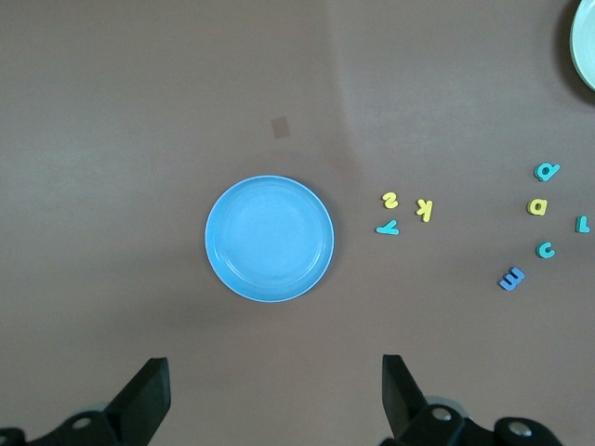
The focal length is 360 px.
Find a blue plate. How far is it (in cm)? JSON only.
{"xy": [270, 236], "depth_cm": 57.1}
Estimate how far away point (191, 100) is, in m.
0.549
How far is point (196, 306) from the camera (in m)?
0.595
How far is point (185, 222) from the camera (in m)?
0.576
